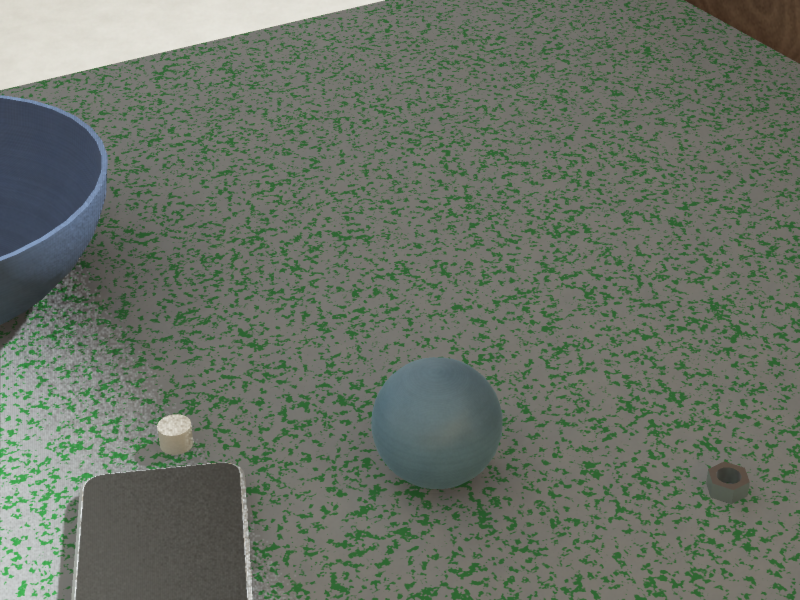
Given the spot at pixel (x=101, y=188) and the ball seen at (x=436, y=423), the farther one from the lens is the spot at pixel (x=101, y=188).
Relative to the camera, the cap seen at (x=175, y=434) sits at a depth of 64 cm.
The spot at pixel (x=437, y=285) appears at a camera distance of 76 cm.
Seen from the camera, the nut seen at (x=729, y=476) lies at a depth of 62 cm.
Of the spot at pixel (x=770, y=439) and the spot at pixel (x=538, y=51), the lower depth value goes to the spot at pixel (x=770, y=439).
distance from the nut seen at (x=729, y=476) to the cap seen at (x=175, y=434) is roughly 25 cm
